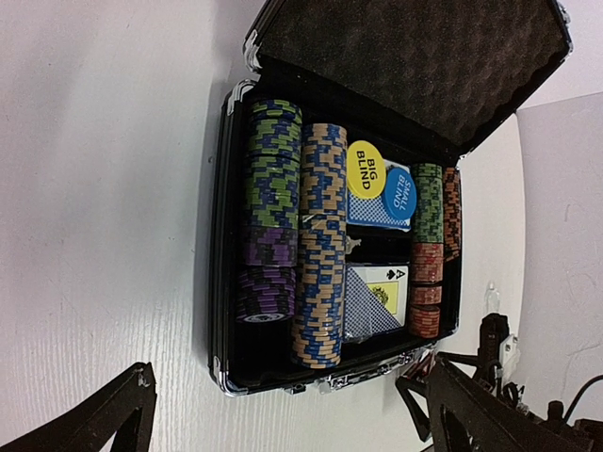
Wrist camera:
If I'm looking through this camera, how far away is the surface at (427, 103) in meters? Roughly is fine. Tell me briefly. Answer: Around 0.28 metres.
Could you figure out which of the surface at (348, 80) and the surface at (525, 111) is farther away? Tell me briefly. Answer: The surface at (525, 111).
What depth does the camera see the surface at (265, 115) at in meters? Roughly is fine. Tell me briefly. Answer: 0.20 metres.
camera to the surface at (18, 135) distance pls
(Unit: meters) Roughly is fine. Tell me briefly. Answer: 0.14 metres.
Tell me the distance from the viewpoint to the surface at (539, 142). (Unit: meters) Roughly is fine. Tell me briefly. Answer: 0.66 metres, roughly.
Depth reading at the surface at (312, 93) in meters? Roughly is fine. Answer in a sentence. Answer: I'd estimate 0.22 metres.
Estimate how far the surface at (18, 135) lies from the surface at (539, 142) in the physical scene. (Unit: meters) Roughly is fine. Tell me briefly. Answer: 0.98 metres or so.
